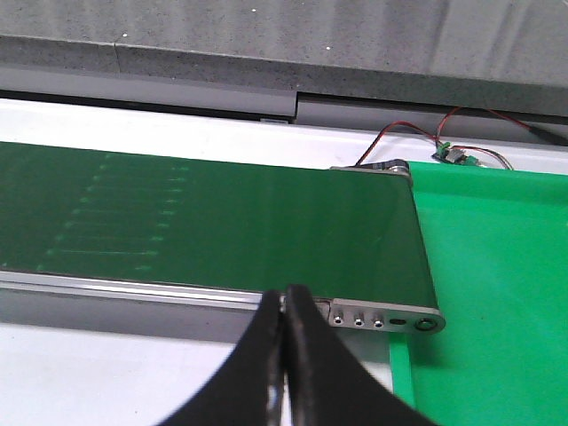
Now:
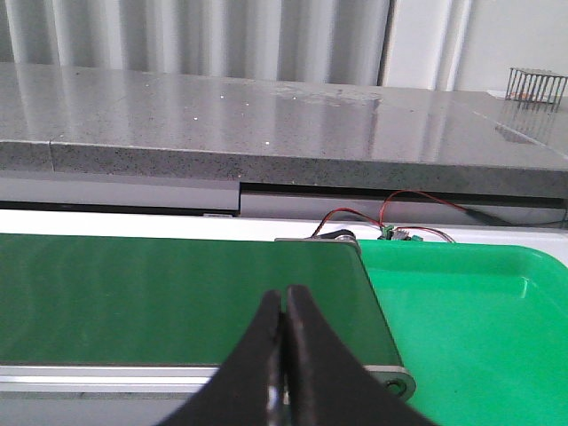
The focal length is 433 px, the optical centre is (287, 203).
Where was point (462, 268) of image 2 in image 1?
[513, 195]
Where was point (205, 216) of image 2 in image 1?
[262, 121]
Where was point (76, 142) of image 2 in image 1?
[139, 44]
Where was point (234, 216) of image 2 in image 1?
[290, 122]
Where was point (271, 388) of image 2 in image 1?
on the gripper
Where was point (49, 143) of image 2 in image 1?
[114, 44]
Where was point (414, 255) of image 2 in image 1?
[466, 180]
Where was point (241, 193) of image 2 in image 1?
[298, 100]
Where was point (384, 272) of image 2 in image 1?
[434, 195]
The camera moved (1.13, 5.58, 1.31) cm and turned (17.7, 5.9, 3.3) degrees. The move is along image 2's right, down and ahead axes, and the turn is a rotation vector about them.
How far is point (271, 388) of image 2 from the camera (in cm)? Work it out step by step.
Match in image 1: it moves with the camera, so can't triangulate
Estimated depth ≈ 7.1 cm
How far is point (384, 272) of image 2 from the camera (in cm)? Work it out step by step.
Match in image 1: (434, 195)
Lens distortion: small
With the camera's turn undone = (434, 195) rotated by (-17.7, -5.9, -3.3) degrees = (393, 323)
Shift in y = 323 - 272 = 51 px
Pixels from centre = 323 - 203 = 120 px
Depth = (focal length × move down - pixels from centre × move ahead) / shift = (433 × 5.58 - 120 × 1.31) / 51 = (2416.14 - 157.2) / 51 = 2258.94 / 51 = 44.3 cm
